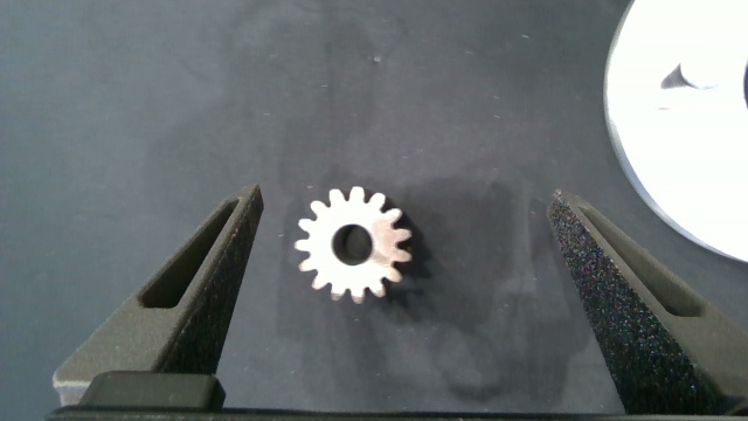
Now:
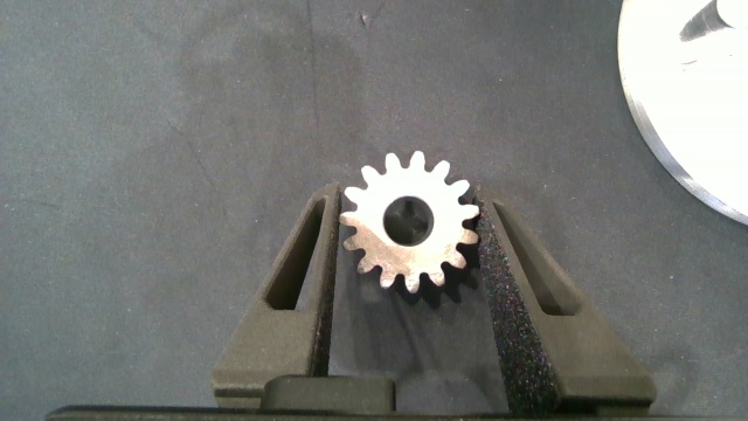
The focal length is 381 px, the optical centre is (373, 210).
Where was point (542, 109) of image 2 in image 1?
[533, 143]
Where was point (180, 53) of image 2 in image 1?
[217, 88]
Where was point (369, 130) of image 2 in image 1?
[378, 159]
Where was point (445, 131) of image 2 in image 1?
[445, 162]
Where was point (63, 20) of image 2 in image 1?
[121, 59]
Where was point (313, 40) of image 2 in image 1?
[331, 78]
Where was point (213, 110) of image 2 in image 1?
[244, 138]
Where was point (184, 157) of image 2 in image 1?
[219, 178]
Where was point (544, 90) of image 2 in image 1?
[535, 126]
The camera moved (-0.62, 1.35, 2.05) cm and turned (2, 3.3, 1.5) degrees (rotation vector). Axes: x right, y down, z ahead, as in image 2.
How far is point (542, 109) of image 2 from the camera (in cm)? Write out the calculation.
Same point in image 1: (533, 143)
Lens distortion: small
With the camera's turn undone = (533, 143) rotated by (-2, -3.3, -1.5) degrees = (505, 154)
Parallax in y = 154 - 109 = 45 px
Pixels from centre = 154 - 210 = -56 px
Depth = (focal length · move down - pixels from centre · move ahead) / parallax = (381 · 1.35 - (-56) · 2.05) / 45 = (514.35 - (-114.8)) / 45 = 629.15 / 45 = 14.0 cm
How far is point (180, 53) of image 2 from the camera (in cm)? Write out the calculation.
Same point in image 1: (217, 88)
Lens distortion: small
With the camera's turn undone = (217, 88) rotated by (-2, -3.3, -1.5) degrees = (189, 104)
Parallax in y = 104 - 53 = 51 px
Pixels from centre = 104 - 210 = -106 px
Depth = (focal length · move down - pixels from centre · move ahead) / parallax = (381 · 1.35 - (-106) · 2.05) / 51 = (514.35 - (-217.3)) / 51 = 731.65 / 51 = 14.3 cm
